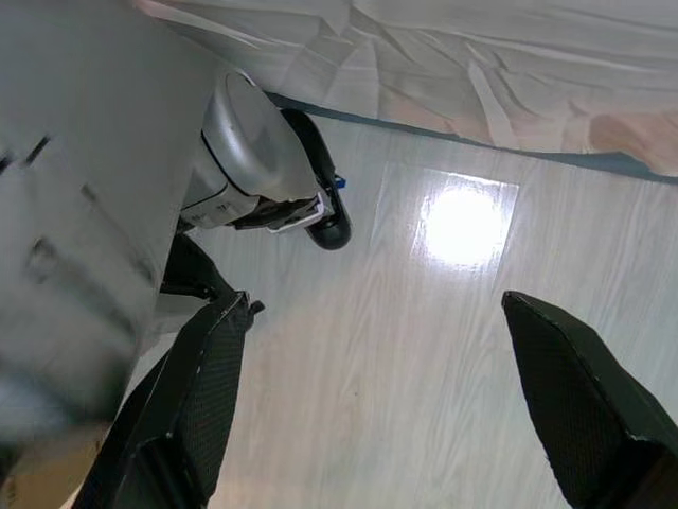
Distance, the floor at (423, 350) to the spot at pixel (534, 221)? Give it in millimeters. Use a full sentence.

In the real scene, the floor at (423, 350) and the spot at pixel (534, 221) are separated by 271 mm, point to point.

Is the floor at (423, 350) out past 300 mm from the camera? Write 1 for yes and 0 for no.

1

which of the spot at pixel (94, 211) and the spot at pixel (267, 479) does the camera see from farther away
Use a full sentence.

In this photo, of the spot at pixel (94, 211) and the spot at pixel (267, 479), the more distant one is the spot at pixel (267, 479).

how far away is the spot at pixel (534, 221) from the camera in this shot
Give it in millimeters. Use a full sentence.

Looking through the camera, the spot at pixel (534, 221) is about 661 mm away.

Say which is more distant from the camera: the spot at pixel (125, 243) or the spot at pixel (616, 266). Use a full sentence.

As for the spot at pixel (125, 243) and the spot at pixel (616, 266), the farther away is the spot at pixel (616, 266).

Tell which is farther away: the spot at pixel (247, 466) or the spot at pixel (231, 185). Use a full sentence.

In this photo, of the spot at pixel (247, 466) and the spot at pixel (231, 185), the more distant one is the spot at pixel (247, 466).

